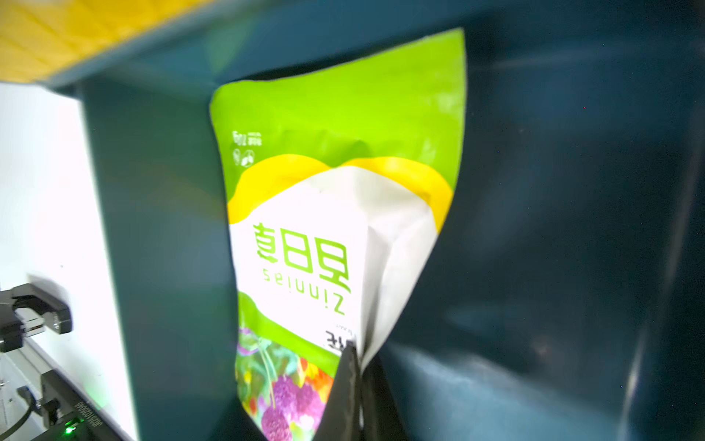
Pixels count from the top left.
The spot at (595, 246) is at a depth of 0.082 m.
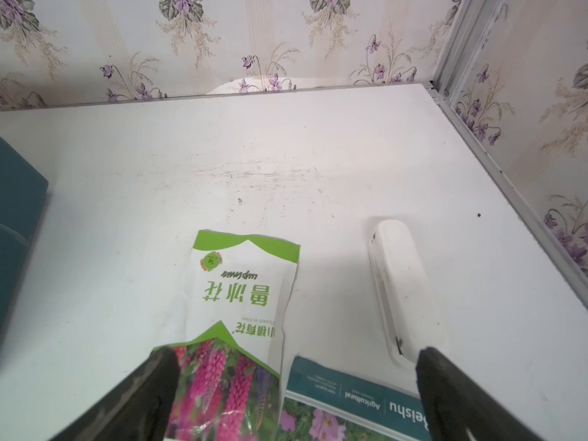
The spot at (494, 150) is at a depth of 0.387 m.
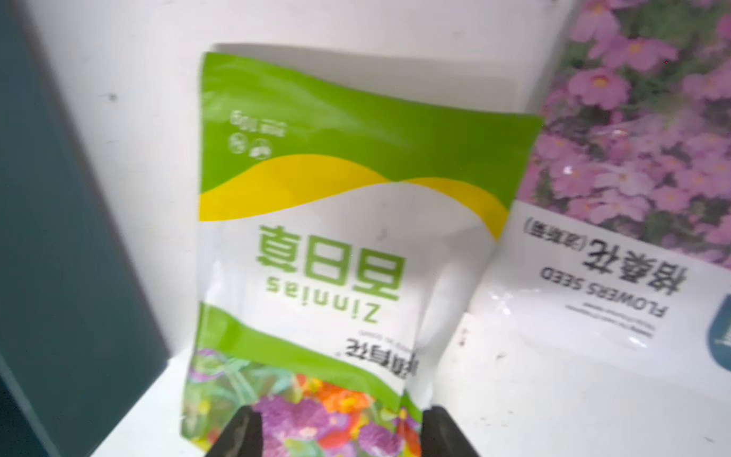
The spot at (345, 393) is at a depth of 0.153 m.
